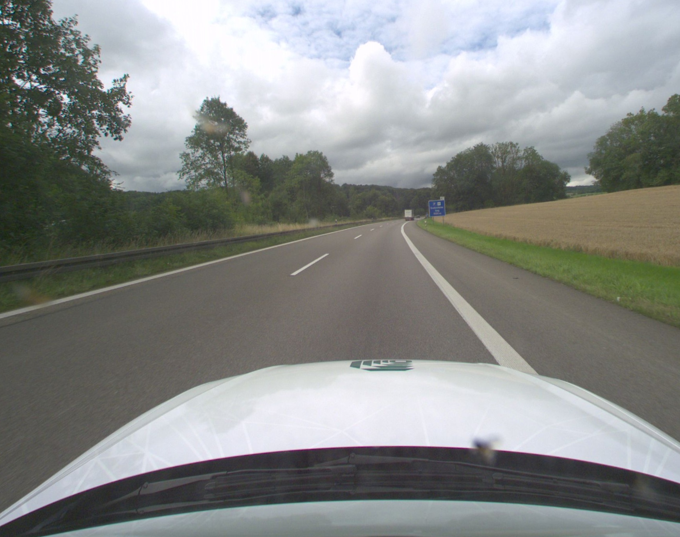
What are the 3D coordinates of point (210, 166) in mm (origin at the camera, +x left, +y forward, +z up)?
(18480, 55126, 14668)

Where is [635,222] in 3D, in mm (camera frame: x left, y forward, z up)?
(-21134, 24941, 3164)

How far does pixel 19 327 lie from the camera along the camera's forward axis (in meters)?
6.33

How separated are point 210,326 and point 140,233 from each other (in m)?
12.3

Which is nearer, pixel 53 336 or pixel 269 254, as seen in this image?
pixel 53 336

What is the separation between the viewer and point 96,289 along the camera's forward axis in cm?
938

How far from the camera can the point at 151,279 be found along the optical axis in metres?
10.8

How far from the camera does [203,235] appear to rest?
20.3m

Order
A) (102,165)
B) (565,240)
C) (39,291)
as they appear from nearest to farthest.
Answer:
(39,291) → (102,165) → (565,240)

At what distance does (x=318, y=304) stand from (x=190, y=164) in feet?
176

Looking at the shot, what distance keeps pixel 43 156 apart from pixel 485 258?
1375 centimetres

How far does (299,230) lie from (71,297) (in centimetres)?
2268

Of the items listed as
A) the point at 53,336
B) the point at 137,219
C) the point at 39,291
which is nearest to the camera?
the point at 53,336

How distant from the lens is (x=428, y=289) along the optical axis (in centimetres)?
802

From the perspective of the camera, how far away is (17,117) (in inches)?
440

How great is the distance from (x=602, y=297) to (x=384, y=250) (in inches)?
465

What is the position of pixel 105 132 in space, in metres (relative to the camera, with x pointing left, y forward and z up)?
(11.48, 19.21, 6.70)

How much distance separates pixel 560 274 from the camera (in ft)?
28.5

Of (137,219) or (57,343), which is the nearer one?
(57,343)

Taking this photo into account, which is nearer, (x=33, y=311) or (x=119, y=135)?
(x=33, y=311)

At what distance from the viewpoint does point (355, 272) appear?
1090 cm

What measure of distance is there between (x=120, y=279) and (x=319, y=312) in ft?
22.0

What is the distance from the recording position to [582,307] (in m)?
5.98
